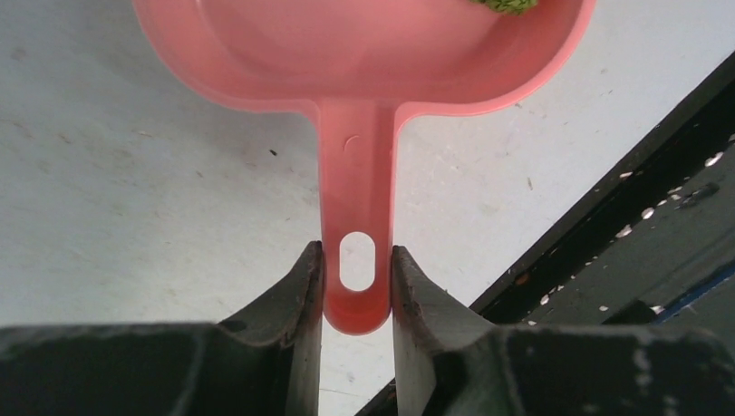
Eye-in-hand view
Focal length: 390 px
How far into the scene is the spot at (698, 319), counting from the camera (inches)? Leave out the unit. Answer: 8.2
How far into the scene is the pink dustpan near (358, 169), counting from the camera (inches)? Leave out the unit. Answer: 4.8
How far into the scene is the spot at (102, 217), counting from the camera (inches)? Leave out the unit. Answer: 7.9
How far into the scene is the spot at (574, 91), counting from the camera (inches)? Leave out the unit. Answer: 6.2
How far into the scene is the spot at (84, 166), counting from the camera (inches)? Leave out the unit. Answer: 7.3
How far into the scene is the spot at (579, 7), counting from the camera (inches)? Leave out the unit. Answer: 4.3
